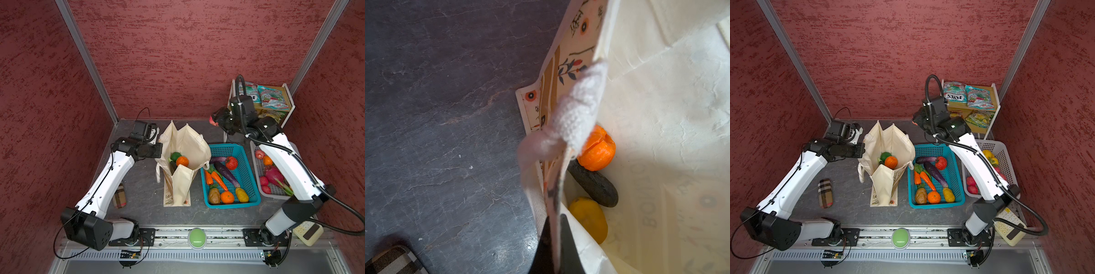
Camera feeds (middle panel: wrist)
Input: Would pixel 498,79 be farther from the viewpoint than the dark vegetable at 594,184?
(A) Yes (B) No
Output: A
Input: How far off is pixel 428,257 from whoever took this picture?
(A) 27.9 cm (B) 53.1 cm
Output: A
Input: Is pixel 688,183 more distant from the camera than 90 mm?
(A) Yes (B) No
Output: A
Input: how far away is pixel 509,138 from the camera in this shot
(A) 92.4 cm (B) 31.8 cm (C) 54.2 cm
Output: B
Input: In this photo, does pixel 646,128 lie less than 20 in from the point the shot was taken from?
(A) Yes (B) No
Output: A
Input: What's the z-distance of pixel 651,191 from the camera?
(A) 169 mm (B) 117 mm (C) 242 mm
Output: C
